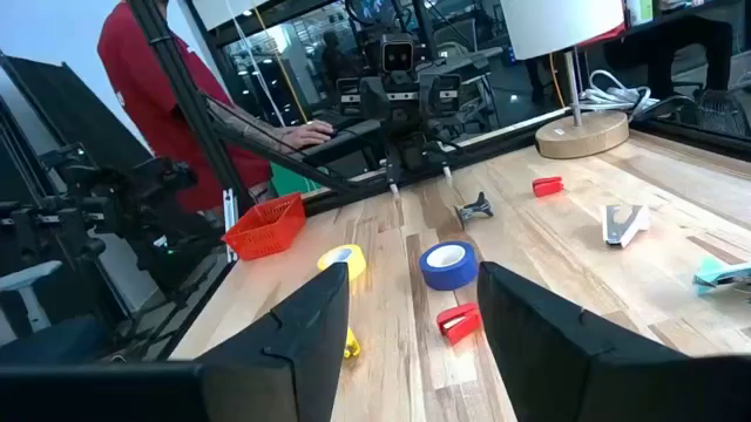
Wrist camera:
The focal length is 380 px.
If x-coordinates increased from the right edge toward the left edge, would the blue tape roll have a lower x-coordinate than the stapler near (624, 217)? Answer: no
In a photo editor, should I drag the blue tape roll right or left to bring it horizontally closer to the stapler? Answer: right
